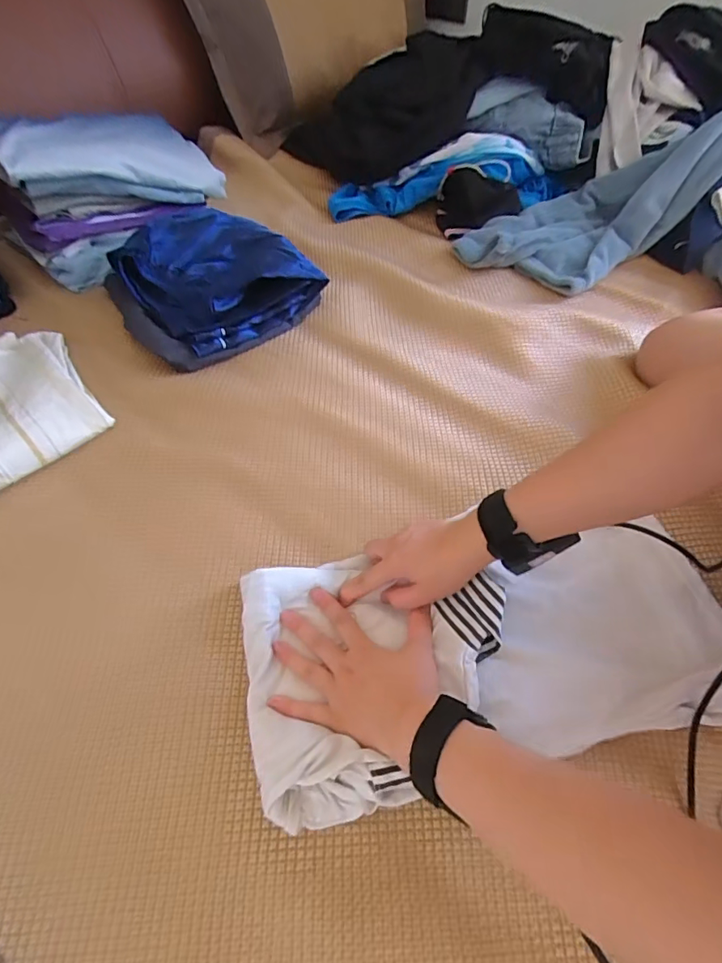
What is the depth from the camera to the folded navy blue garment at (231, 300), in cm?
69.1
